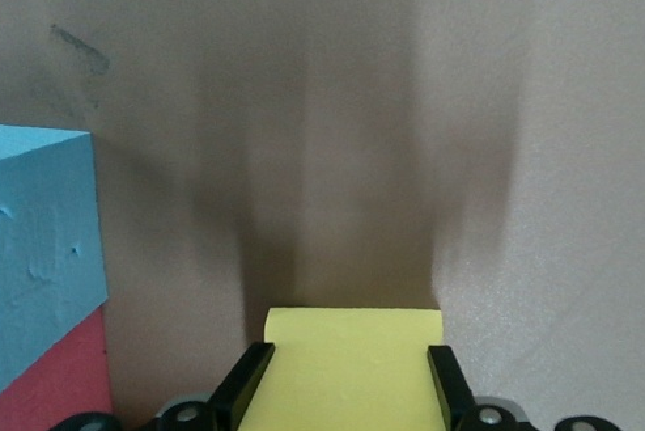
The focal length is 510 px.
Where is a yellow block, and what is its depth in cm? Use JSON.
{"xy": [342, 427], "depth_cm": 12.6}
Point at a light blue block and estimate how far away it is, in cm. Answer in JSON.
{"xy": [30, 244], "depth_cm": 14.0}
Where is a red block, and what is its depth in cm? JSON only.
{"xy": [66, 384], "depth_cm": 16.5}
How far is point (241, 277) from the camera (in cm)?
17.6
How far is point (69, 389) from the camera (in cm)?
16.7
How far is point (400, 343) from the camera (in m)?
0.16
